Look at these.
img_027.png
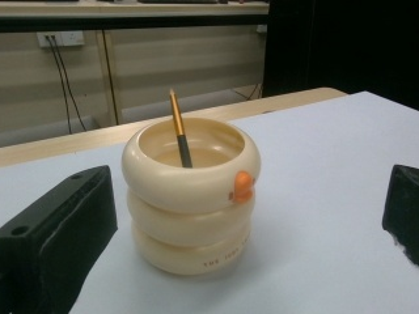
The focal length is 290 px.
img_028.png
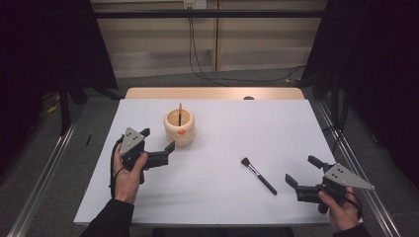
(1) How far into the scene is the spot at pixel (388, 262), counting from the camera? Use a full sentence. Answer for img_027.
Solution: Looking through the camera, the spot at pixel (388, 262) is about 23.9 cm away.
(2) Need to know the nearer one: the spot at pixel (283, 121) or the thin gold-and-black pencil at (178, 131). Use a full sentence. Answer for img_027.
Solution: Between the spot at pixel (283, 121) and the thin gold-and-black pencil at (178, 131), the one that comes first in depth is the thin gold-and-black pencil at (178, 131).
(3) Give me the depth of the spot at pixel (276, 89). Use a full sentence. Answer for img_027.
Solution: The estimated depth of the spot at pixel (276, 89) from the camera is 150.2 cm.
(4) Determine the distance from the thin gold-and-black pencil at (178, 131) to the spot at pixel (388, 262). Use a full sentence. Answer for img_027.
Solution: The real-world distance between the thin gold-and-black pencil at (178, 131) and the spot at pixel (388, 262) is approximately 21.2 cm.
